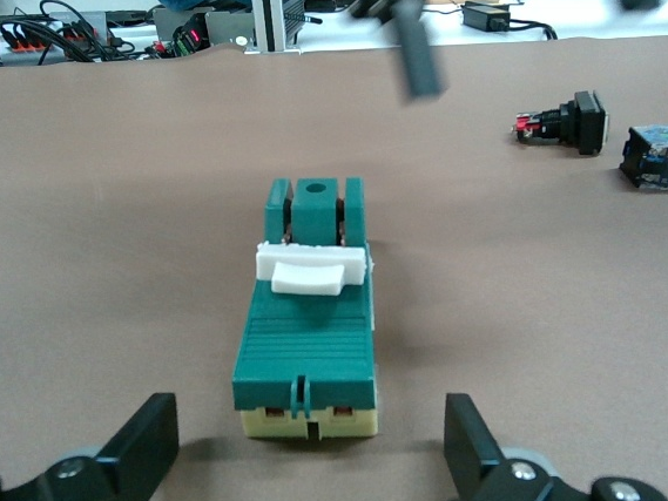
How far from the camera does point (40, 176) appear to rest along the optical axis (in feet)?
1.098

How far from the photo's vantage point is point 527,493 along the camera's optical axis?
9.7 centimetres

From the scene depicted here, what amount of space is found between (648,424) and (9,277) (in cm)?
28.4

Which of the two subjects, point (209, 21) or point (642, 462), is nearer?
point (642, 462)

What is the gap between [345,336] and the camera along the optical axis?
0.147 metres

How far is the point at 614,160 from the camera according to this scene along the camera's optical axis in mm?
319

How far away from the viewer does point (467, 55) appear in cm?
61.2

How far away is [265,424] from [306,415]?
1.8 centimetres

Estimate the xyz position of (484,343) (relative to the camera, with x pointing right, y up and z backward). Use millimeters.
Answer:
(60, -37, -181)

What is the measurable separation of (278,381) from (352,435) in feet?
0.111

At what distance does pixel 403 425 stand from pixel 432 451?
0.041ft

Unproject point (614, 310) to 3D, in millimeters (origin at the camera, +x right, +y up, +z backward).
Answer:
(121, -26, -193)

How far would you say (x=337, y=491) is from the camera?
134mm

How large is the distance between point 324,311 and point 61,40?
0.747m

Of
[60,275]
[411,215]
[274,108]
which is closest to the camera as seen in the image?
[60,275]

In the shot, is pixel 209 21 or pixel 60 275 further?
pixel 209 21

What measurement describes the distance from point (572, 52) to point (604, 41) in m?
0.097

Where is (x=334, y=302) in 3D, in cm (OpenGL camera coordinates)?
(0.0, -1.8, -16.1)

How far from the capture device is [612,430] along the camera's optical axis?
0.481ft

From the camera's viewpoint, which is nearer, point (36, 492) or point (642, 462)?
point (36, 492)

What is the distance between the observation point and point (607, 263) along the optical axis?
22.1cm

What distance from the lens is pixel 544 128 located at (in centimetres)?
34.4

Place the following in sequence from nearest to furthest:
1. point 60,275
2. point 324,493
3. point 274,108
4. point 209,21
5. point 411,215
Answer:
point 324,493, point 60,275, point 411,215, point 274,108, point 209,21
